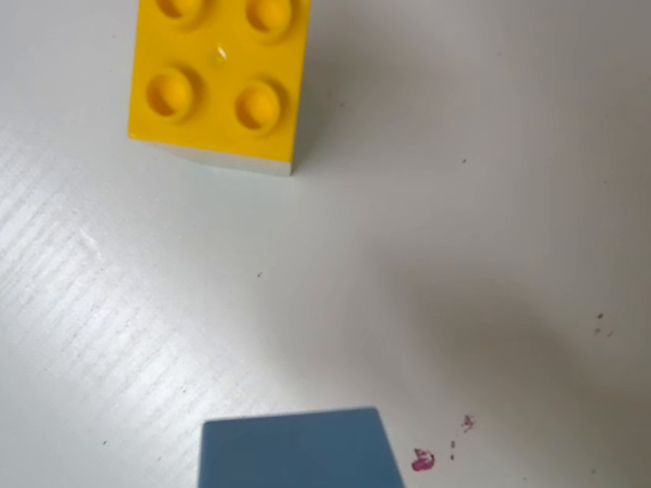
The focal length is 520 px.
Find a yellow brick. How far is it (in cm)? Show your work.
Pixel: (217, 49)
Edges: (135, 53), (303, 75)
Size in pixels = sqrt((303 - 135)^2 + (75 - 53)^2) = 169 px
Real size: about 3.2 cm
Distance = focal length * real size / size in pixels = 520 * 3.2 / 169 = 9.8 cm
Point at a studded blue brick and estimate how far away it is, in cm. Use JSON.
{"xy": [298, 475], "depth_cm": 8.7}
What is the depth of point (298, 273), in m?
0.180
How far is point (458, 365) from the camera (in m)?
0.186
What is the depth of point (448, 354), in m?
0.186
